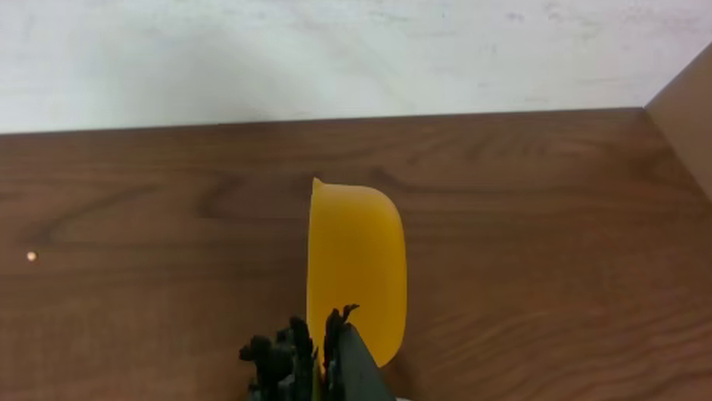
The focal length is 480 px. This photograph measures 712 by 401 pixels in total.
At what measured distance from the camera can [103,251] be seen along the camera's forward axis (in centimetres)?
36.3

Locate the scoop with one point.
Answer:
[356, 267]

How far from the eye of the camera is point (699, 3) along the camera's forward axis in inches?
20.02

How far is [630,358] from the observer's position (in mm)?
442

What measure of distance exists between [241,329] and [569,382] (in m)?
0.275

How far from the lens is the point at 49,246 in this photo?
0.353 m

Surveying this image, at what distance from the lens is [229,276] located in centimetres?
38.2

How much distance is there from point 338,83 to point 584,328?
1.038 ft

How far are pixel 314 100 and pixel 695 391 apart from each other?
426 mm

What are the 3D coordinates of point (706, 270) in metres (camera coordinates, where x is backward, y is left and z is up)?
(-0.526, -0.358, -0.072)

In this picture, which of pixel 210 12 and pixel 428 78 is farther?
pixel 428 78

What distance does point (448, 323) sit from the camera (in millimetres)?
413

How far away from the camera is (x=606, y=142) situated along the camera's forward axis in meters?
0.598

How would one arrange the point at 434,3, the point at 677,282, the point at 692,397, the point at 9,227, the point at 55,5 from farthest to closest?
the point at 677,282 → the point at 692,397 → the point at 434,3 → the point at 9,227 → the point at 55,5

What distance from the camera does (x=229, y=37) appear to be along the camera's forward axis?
379mm

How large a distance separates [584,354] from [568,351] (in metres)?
0.015

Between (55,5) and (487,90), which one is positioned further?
(487,90)

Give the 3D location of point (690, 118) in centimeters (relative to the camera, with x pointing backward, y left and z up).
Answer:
(-59.8, -39.0, 9.6)
